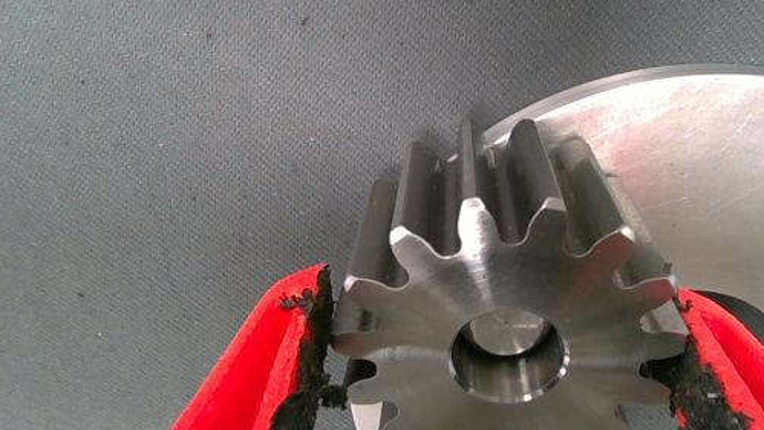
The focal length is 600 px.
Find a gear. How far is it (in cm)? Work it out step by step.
Pixel: (506, 308)
Endpoints: (354, 254), (678, 352)
Apparent size = sqrt((678 - 354)^2 + (352 - 254)^2) = 338 px
Actual size ≈ 4.6 cm
Distance = focal length * actual size / apparent size = 600 * 4.6 / 338 = 8.2 cm
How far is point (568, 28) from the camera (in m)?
0.106
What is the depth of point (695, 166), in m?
0.108
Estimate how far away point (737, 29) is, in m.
0.106
